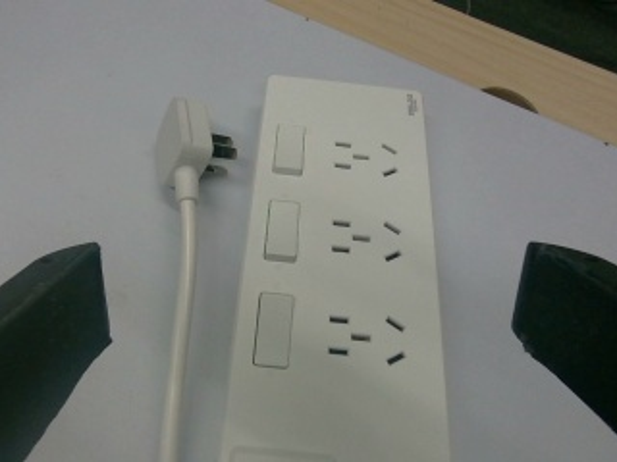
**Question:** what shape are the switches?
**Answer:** Rectangular

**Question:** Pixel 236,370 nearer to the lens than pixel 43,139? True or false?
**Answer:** True

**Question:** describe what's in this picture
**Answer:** A white power strip with rows of sockets and switches lies on a pale surface next to a white plug and cord, with dark gripper fingers at the left and right edges.

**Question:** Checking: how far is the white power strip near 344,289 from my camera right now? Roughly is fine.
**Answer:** 7 inches from the camera.

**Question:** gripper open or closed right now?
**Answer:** Open, jaws wide apart

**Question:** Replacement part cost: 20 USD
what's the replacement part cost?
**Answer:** The replacement part costs 20 USD.

